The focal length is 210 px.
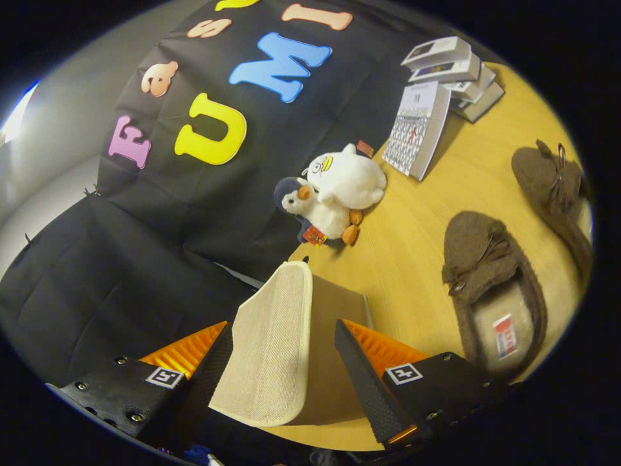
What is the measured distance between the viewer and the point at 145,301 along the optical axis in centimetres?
71.0

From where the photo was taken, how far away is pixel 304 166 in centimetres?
80.8

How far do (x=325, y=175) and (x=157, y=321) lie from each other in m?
0.953

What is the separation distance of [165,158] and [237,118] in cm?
43.2

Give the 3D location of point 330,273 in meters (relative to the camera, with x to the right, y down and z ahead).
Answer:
(0.055, 0.122, 0.551)

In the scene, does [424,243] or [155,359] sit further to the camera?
[424,243]

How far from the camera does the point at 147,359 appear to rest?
0.065m

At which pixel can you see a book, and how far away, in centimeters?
[418,129], 33.5 centimeters

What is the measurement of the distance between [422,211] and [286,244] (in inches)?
29.99

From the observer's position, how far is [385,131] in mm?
682

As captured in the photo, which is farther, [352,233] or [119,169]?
[119,169]

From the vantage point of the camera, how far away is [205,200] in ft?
3.005

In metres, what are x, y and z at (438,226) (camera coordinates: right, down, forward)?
(0.202, -0.014, 0.290)

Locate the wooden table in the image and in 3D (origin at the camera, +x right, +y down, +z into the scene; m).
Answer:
(413, 220), at (0.188, -0.027, 0.354)

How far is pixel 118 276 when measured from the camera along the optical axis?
691 mm

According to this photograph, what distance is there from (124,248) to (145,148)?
24.28 inches

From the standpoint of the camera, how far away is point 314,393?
0.149 m

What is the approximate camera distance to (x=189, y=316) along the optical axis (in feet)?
2.602
